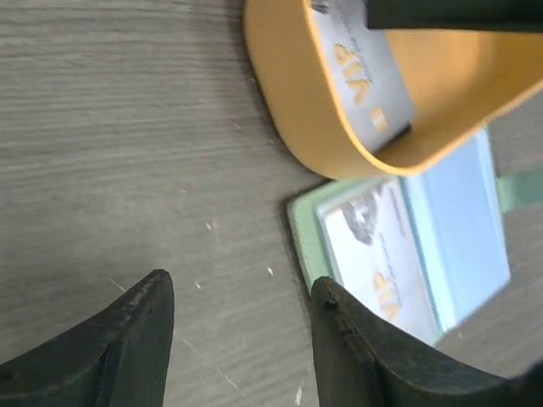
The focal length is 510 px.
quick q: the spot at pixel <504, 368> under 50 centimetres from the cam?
Yes.
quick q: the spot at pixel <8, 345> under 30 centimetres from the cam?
Yes.
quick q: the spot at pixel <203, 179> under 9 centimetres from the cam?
No.
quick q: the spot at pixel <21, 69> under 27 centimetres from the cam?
Yes.
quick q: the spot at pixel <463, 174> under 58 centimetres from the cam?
Yes.
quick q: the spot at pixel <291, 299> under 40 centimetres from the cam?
Yes.
